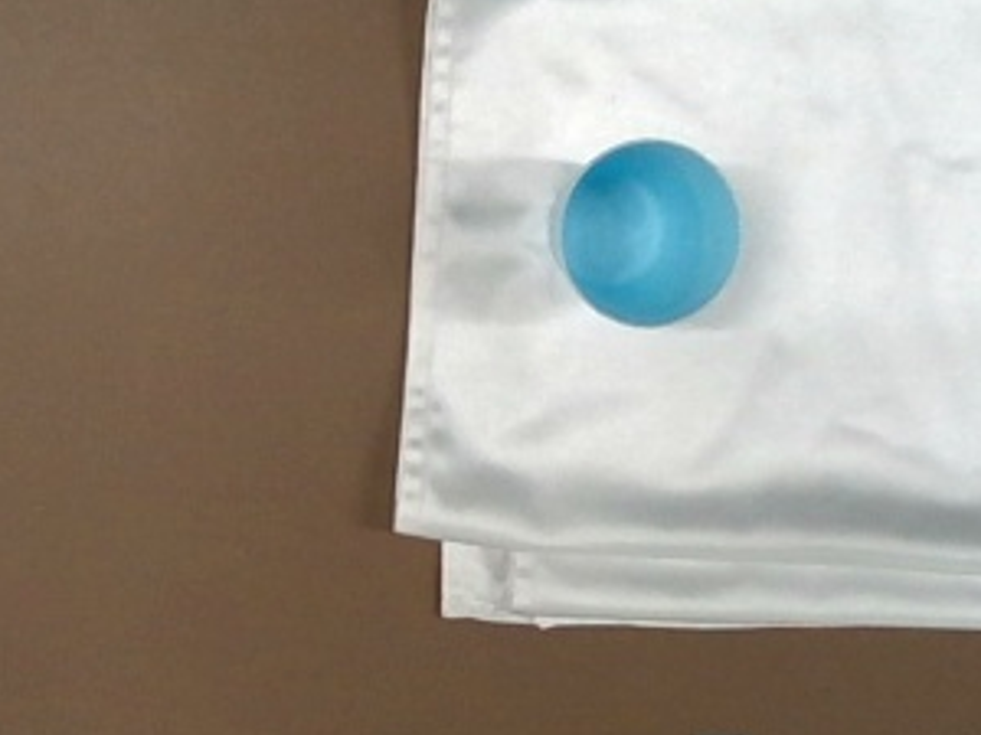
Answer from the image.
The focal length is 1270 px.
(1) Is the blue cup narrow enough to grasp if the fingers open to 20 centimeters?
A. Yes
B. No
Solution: A.
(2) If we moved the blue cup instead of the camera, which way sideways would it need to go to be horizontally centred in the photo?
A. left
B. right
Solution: A.
